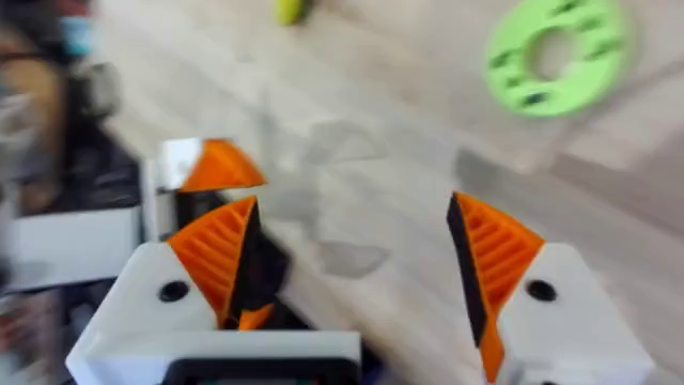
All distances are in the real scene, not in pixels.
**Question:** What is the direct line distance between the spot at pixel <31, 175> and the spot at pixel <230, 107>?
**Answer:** 1.227 m

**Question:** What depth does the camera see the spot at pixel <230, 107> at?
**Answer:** 0.538 m

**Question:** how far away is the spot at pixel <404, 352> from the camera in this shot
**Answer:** 0.437 m

